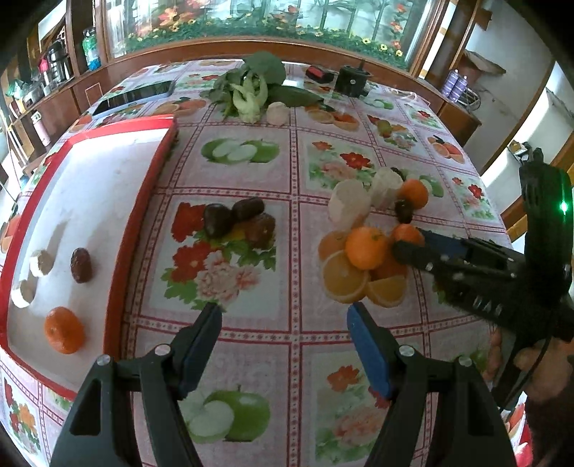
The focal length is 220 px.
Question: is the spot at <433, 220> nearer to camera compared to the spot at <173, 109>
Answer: yes

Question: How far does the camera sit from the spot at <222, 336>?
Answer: roughly 5 in

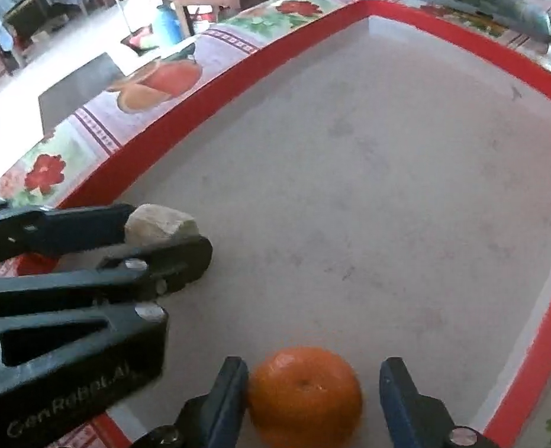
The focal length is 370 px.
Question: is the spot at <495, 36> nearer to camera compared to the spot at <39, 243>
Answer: no

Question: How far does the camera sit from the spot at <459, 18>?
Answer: roughly 11 in

